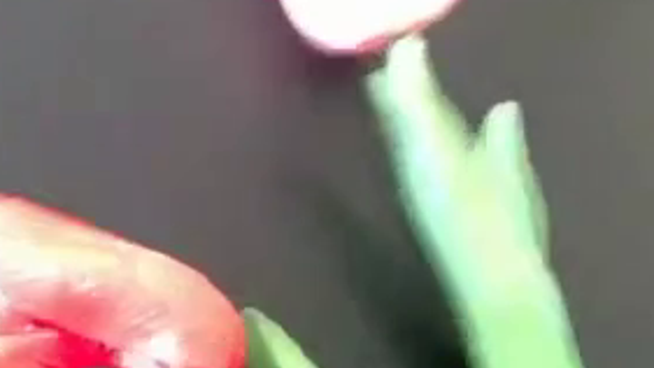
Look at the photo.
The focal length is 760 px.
distance from camera to pixel (x=475, y=192) in cm? Number only.
Answer:
14
What's the depth of the red tulip at (x=80, y=345) in this frame in cm? Number only.
Answer:
10
Straight-line distance, pixel (x=222, y=85) to pixel (x=175, y=364) in cm? Number only.
Answer:
6
Tell me the distance from the viewpoint to pixel (x=392, y=208). Give it in cm. Number only.
Answer:
15
Could you estimate how far pixel (x=247, y=294) is from the camera in cm? Number only.
Answer:
13
Is pixel (x=80, y=154) or pixel (x=175, y=364) the nearer one?
Answer:
pixel (x=175, y=364)
What depth would a depth sensor at the camera report for pixel (x=222, y=85) in cm? Number only.
Answer:
14
Tell me if pixel (x=173, y=201) is nearer to the camera than 20 centimetres.
Answer:
Yes
